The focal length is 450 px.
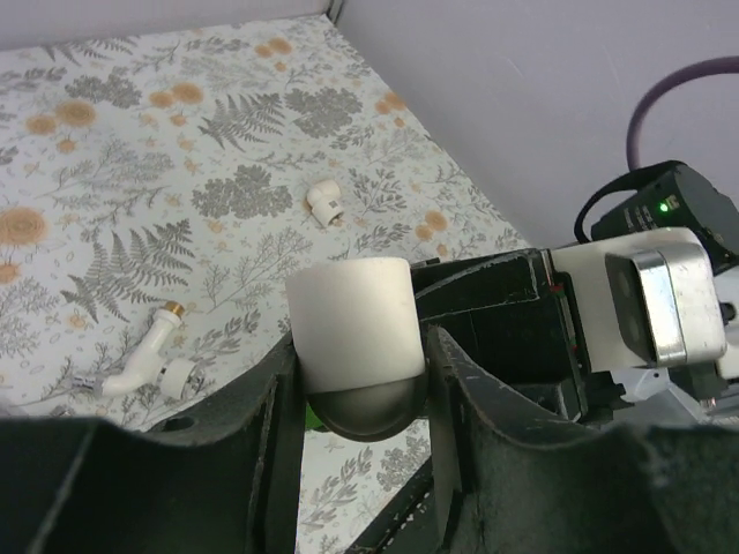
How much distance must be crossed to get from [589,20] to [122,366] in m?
0.742

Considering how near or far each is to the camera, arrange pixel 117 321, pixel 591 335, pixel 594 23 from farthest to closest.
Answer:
pixel 594 23 > pixel 117 321 > pixel 591 335

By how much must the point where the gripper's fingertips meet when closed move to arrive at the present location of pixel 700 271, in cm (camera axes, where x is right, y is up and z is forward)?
(11.4, 2.2, 0.5)

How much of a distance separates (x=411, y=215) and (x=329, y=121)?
0.671ft

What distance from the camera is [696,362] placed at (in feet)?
0.522

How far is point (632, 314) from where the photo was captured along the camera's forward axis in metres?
0.165

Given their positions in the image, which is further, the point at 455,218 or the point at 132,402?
the point at 455,218

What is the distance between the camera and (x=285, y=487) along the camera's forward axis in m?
0.103

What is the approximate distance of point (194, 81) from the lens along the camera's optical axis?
0.653 metres

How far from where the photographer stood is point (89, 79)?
581mm

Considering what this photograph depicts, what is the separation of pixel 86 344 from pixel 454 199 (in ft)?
1.871

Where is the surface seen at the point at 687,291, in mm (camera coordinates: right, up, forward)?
(107, -5, 155)

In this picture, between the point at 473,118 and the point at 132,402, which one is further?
the point at 473,118

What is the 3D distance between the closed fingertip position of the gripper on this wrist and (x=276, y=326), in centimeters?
40.0

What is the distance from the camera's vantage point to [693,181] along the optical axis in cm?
22.7

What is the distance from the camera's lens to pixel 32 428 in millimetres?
40

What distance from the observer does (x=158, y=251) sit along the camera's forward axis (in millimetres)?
513

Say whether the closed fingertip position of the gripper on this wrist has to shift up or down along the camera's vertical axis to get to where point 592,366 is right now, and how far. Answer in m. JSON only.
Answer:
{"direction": "down", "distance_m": 0.021}

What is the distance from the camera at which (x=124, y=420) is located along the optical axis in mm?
422

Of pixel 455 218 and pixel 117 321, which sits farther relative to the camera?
pixel 455 218

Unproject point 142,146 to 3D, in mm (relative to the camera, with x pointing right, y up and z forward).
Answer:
(-296, 168, 568)

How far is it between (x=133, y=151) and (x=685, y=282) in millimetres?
597

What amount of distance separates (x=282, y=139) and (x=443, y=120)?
0.339 meters

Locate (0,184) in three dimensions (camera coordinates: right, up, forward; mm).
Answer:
(-399, 100, 475)

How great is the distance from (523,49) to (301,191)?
421 millimetres

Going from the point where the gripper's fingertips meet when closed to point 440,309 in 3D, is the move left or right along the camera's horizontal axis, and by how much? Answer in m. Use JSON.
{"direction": "right", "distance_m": 0.032}

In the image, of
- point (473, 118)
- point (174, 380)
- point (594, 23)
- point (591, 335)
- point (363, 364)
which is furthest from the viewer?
point (473, 118)
